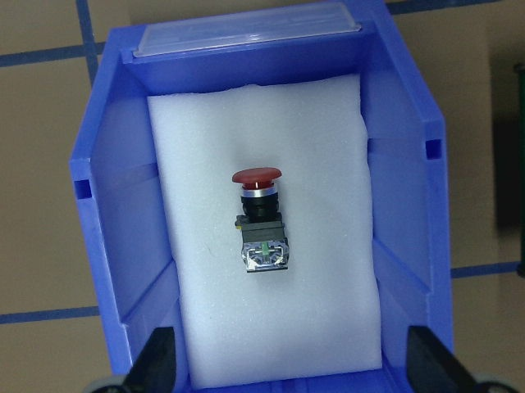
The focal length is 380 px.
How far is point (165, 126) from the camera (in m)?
0.307
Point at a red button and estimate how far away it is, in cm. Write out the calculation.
Position in the image: (256, 178)
Endpoints: (232, 180), (278, 177)
Size in the image = sqrt((278 - 232)**2 + (180 - 177)**2) = 46 px
True size ~ 3.5 cm
Depth = focal length * true size / size in the image = 380 * 3.5 / 46 = 28.9 cm
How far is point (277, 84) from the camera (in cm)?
30.3
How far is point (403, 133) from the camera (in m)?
0.228
